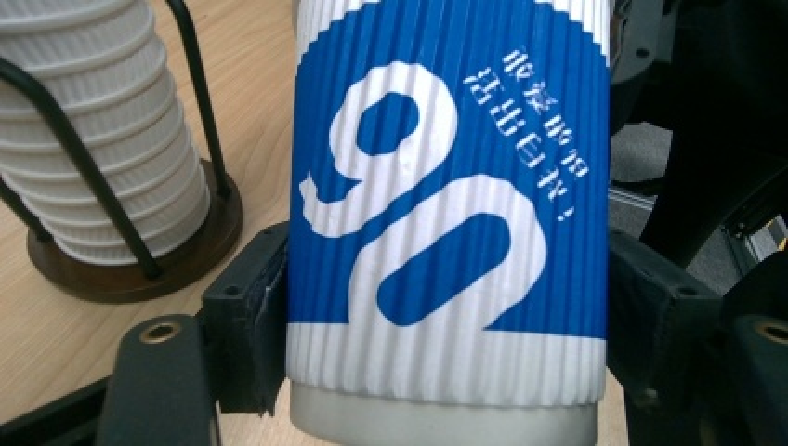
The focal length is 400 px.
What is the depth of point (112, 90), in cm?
14.9
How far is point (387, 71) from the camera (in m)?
0.06
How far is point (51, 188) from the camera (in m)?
0.16
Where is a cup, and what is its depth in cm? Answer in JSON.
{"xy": [446, 231], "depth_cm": 5.9}
